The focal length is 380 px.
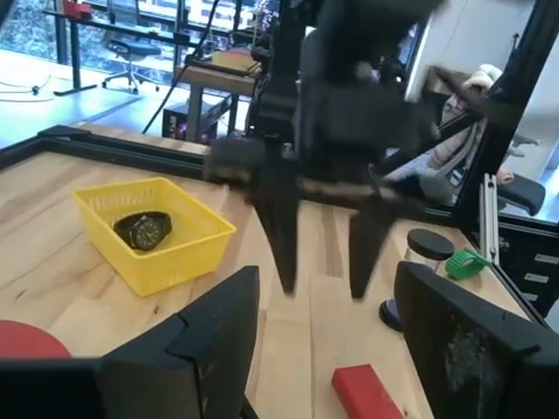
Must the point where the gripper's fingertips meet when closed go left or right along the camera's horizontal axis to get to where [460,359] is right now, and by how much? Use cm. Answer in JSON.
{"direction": "right", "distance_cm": 2.0}

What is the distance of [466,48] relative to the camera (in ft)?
12.029

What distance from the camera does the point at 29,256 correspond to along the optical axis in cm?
39.3

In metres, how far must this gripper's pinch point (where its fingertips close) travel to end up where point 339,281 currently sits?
0.350

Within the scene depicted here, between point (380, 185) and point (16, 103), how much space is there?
13.402 feet

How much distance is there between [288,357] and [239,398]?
26.1 cm

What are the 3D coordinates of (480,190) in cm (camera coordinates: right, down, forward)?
(33.8, -3.2, 61.5)

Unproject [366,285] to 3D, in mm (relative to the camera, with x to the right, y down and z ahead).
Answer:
(63, 55, 270)

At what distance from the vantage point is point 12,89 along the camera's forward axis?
363.9 cm

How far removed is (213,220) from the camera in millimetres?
421

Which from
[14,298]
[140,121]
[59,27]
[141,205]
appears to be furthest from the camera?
[59,27]

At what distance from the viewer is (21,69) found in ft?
13.938

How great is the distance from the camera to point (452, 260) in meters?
0.488

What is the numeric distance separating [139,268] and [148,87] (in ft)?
14.927

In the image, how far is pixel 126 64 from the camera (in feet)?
14.165

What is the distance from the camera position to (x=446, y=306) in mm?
76

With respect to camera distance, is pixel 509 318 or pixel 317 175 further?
pixel 317 175

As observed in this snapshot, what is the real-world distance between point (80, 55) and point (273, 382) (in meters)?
4.938

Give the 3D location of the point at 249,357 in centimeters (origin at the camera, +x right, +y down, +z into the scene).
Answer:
(-0.7, 3.6, 9.1)

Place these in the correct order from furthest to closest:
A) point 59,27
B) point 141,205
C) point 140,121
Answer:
point 59,27 > point 140,121 > point 141,205

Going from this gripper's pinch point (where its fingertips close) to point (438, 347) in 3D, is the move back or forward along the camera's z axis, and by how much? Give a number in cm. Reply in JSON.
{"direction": "back", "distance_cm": 2.9}

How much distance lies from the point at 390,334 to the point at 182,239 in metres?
0.260

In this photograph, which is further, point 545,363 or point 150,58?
point 150,58

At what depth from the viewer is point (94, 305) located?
13.70 inches

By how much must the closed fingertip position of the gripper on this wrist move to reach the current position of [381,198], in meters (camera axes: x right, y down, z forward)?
(0.058, -0.028, 0.160)

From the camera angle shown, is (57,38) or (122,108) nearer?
(122,108)

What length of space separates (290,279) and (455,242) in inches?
17.67
